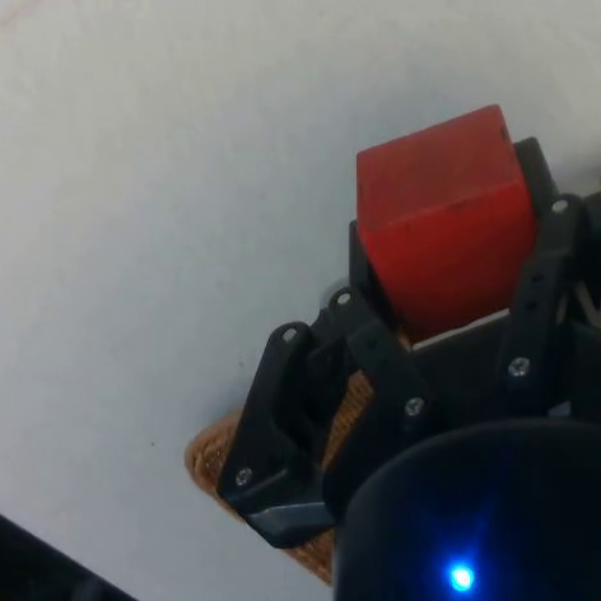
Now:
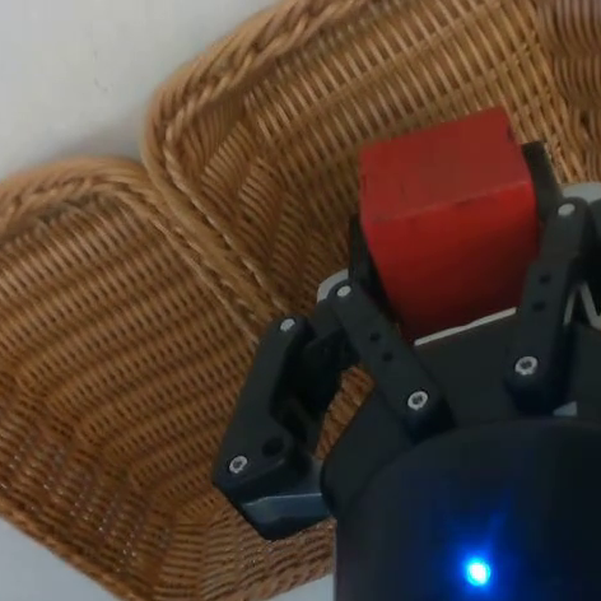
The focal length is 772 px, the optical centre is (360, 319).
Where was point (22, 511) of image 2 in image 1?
[324, 567]
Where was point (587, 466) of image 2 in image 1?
on the gripper
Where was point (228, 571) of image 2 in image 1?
out of view
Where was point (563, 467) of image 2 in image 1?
on the gripper
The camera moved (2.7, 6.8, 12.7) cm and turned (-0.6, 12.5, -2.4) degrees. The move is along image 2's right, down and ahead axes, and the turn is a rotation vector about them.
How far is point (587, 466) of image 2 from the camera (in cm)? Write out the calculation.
Same point in image 1: it moves with the camera, so can't triangulate
Depth by eye ~ 11.4 cm
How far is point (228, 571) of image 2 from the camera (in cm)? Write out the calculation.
Same point in image 1: out of view, so can't triangulate
Depth by eye ~ 50.0 cm
